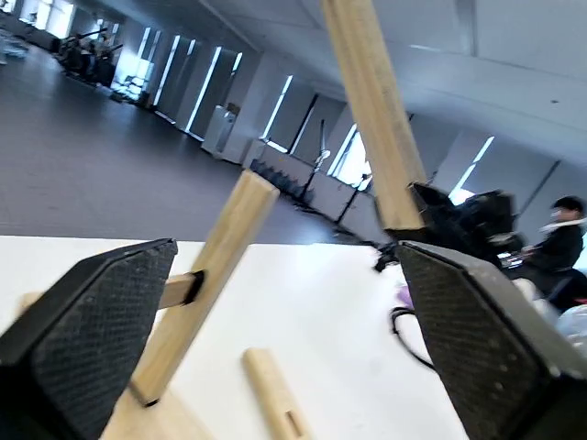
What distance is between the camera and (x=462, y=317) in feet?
0.205

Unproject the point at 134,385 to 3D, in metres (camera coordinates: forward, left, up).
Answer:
(0.258, 0.146, -0.140)

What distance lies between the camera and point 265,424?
31.9 centimetres

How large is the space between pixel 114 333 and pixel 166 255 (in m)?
0.031

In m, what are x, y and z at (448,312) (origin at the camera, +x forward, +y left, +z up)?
(0.068, -0.038, -0.019)

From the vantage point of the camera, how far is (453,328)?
66mm

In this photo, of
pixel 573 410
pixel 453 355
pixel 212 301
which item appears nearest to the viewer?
pixel 573 410

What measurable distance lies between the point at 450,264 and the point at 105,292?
0.081 metres

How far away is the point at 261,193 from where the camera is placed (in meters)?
0.253

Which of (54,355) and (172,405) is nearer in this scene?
(54,355)

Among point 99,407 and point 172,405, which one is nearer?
point 99,407

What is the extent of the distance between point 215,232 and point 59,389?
0.723ft

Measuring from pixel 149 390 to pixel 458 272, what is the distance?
11.26 inches

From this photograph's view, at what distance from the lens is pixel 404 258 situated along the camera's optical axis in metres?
0.092

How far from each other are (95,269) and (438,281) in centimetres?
8.2

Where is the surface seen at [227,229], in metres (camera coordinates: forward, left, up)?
(0.261, 0.061, 0.004)

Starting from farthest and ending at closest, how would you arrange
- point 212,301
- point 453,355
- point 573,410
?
point 212,301 > point 453,355 > point 573,410

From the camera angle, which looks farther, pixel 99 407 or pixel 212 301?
pixel 212 301

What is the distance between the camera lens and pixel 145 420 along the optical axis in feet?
0.791

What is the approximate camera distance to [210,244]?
0.264m

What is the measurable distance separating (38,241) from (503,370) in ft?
1.744

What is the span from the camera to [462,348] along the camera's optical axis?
62 millimetres

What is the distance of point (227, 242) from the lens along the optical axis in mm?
259
